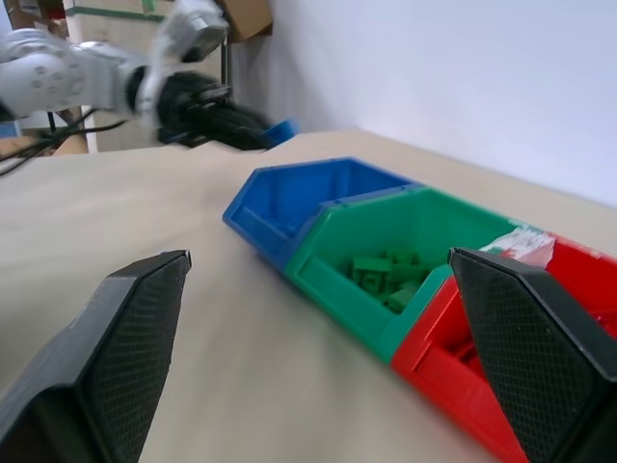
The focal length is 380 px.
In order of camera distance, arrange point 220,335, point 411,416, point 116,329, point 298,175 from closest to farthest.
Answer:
point 116,329
point 411,416
point 220,335
point 298,175

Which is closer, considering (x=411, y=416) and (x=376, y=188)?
(x=411, y=416)

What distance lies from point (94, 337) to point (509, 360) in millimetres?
76

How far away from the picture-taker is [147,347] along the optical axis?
7.4 cm

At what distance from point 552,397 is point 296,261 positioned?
0.815ft

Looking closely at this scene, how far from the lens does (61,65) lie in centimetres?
31.2

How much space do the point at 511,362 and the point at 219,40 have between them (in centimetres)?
35.1

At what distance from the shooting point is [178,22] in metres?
0.327

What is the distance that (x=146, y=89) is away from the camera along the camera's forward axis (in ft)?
1.121

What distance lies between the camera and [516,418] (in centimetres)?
7.2

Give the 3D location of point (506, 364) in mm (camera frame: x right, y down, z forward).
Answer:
(41, 27, 76)

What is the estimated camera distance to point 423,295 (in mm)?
238

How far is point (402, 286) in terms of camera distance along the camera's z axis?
324mm

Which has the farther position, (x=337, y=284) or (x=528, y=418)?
(x=337, y=284)

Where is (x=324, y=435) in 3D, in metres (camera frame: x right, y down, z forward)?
(0.012, 0.115, 0.213)

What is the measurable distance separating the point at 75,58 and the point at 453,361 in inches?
14.72

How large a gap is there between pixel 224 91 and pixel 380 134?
658mm

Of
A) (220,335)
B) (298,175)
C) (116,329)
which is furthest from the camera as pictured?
(298,175)

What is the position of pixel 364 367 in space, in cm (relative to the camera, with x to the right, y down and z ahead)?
(4.2, 9.3, 25.9)

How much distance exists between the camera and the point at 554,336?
0.063 m

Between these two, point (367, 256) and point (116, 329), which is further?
point (367, 256)

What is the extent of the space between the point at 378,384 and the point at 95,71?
1.140 ft

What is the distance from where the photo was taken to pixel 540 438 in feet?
0.216
